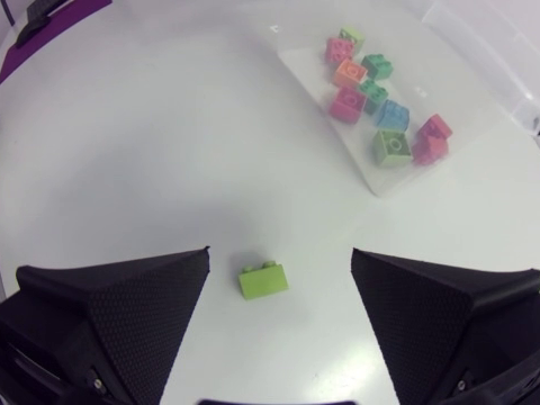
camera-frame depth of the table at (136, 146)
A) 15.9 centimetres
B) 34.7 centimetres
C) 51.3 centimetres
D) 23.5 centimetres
D)
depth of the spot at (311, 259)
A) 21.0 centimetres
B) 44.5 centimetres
A)
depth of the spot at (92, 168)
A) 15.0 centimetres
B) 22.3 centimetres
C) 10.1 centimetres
B)
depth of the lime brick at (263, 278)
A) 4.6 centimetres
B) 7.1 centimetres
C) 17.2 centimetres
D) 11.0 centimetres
C)
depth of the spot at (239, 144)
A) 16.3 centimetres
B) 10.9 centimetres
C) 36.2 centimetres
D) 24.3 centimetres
D)
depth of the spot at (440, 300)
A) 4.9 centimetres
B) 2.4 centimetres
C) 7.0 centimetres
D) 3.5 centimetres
A)
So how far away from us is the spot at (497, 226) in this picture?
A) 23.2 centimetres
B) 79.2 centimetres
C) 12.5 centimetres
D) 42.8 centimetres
A)
